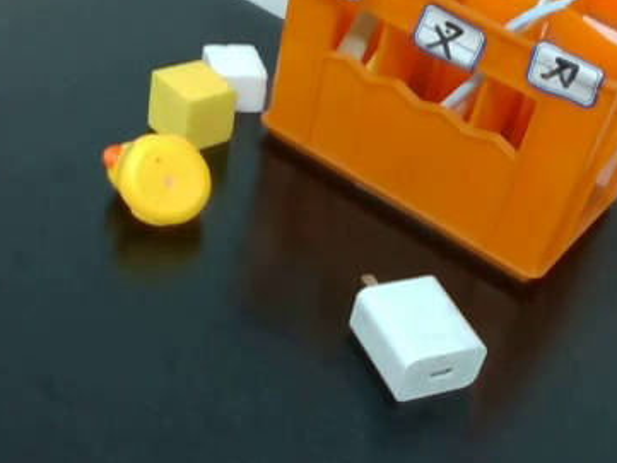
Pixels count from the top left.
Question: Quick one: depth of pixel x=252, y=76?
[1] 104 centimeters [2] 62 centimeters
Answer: [2]

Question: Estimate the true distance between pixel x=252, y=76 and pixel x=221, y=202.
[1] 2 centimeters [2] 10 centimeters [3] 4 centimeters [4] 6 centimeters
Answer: [2]

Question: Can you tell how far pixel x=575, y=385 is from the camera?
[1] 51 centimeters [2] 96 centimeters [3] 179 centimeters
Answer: [1]

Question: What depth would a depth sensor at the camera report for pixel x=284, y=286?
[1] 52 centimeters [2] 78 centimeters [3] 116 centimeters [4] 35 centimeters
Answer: [1]

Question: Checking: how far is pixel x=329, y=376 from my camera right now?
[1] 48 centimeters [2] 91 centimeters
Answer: [1]

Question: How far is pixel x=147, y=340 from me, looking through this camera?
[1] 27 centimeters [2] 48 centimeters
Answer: [2]

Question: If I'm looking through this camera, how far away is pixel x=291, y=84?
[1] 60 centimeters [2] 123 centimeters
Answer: [1]

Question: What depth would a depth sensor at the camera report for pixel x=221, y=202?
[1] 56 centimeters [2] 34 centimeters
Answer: [1]

